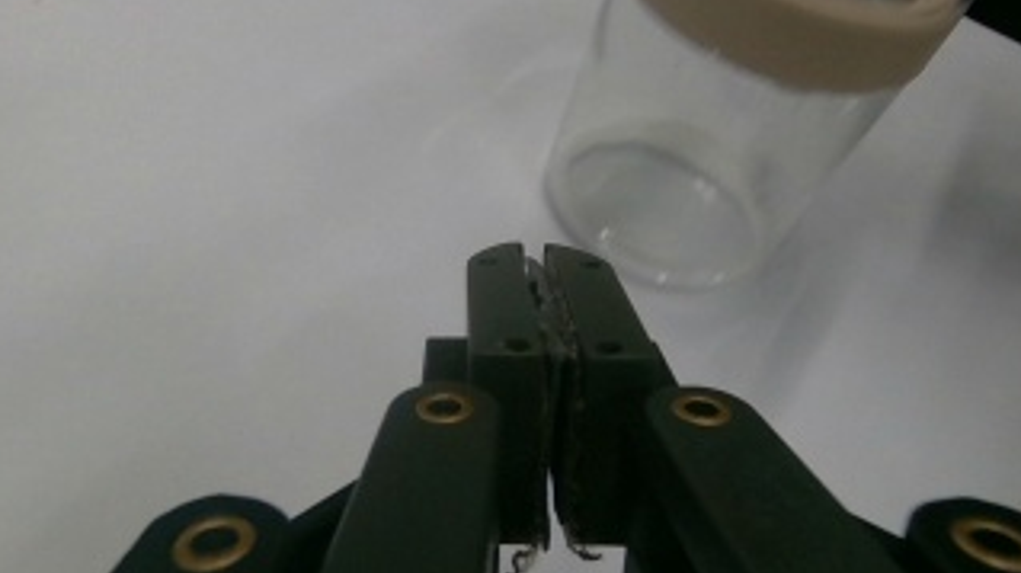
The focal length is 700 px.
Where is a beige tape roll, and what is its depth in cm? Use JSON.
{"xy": [824, 40], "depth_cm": 14.0}
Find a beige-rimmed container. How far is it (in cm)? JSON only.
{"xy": [766, 36], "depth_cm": 14.3}
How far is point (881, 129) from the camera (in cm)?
29.4
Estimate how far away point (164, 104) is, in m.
0.223
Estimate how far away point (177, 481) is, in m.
0.154
